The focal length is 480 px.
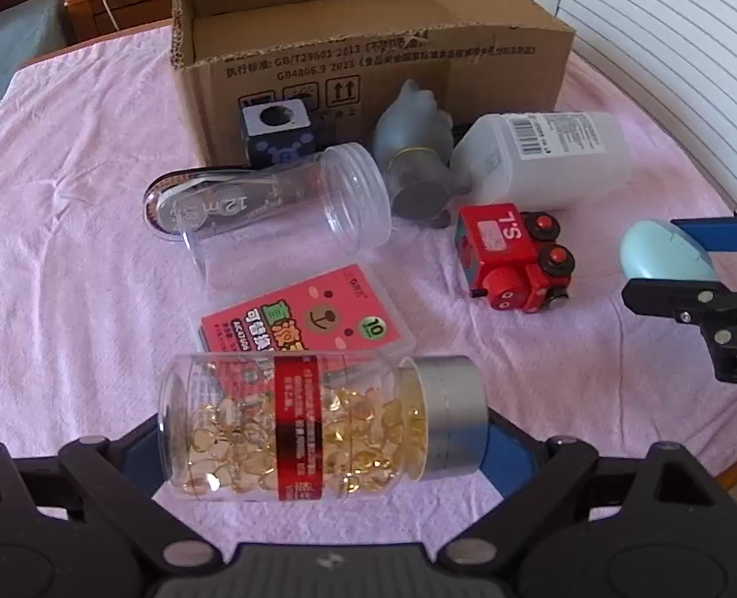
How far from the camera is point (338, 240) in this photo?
0.242m

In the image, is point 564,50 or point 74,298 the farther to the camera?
point 564,50

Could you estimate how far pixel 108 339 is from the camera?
0.667ft

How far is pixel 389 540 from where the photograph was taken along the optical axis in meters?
0.164

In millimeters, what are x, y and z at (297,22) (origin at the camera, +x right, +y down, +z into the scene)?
(-59, -247, 375)

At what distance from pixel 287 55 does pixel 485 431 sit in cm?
19.8

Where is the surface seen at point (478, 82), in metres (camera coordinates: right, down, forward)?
(0.070, -0.133, 0.271)

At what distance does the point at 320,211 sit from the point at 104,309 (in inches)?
4.92

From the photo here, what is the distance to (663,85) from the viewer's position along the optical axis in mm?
487

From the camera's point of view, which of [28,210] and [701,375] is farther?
[28,210]

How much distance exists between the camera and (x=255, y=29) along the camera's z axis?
0.366m

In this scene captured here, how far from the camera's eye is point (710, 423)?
19.3 cm

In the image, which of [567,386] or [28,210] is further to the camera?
[28,210]

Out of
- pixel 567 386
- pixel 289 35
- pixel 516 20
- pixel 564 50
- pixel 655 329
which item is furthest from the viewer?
pixel 289 35

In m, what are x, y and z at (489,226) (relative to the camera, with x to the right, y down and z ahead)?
(0.057, -0.034, 0.220)

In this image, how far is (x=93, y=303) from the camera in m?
0.214

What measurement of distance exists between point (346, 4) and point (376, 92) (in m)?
0.229

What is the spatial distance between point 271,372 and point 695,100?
1.964 feet

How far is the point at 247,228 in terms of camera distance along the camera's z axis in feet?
0.808

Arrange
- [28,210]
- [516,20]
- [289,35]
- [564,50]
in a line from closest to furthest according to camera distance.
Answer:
[28,210] < [564,50] < [516,20] < [289,35]

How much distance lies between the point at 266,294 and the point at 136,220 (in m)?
0.101

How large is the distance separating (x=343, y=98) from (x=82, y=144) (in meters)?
0.189

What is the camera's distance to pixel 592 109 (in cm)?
34.4
